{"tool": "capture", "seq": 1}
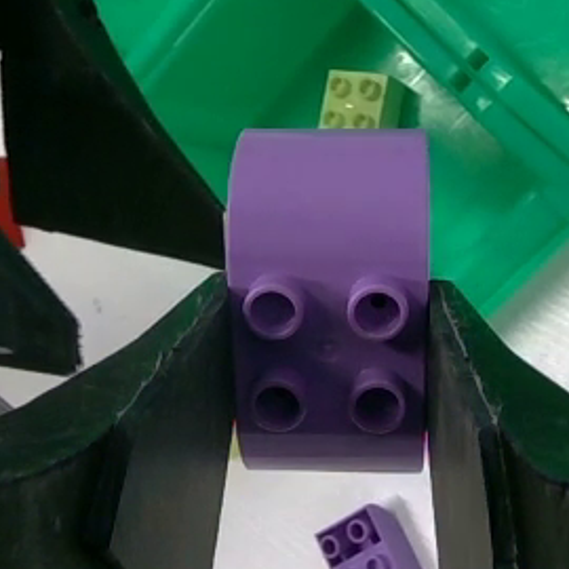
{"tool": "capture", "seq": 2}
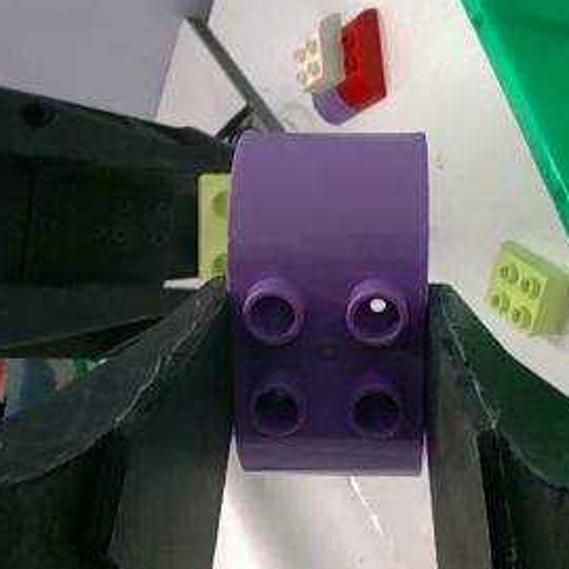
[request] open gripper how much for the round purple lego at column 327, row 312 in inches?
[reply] 1.2 inches
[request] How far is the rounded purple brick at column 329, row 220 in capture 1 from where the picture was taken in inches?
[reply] 5.3 inches
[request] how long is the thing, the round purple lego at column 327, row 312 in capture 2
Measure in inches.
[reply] 2.3 inches
